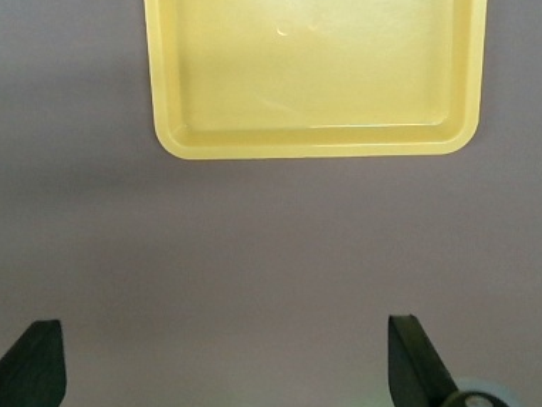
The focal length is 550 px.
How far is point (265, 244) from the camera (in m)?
0.627
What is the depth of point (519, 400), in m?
0.666
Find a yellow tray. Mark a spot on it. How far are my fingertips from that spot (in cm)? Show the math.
Where the fingertips would meet: pixel (227, 326), depth ≈ 16.4 cm
Yellow tray: pixel (315, 13), depth ≈ 56.3 cm
Ahead = object depth - fingertip depth = 56.3 - 16.4 = 39.9 cm
Right of the fingertips ≈ 6.3 cm
Down from the fingertips ≈ -17.5 cm
Distance = √(ahead² + right² + down²) = √(39.9² + 6.3² + (-17.5)²) = 44.0 cm
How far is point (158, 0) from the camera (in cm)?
54.2
